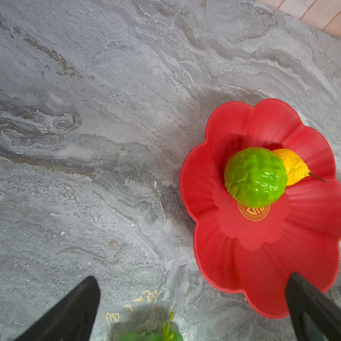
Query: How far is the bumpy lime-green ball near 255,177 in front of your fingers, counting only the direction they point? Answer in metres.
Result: Around 0.132 metres.
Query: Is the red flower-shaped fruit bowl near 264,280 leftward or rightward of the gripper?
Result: Right.
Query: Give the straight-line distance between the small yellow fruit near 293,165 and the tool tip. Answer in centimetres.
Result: Around 22.2 centimetres.
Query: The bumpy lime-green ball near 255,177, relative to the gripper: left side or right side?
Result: Right.
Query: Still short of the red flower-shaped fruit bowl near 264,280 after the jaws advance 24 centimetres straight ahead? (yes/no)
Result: No.
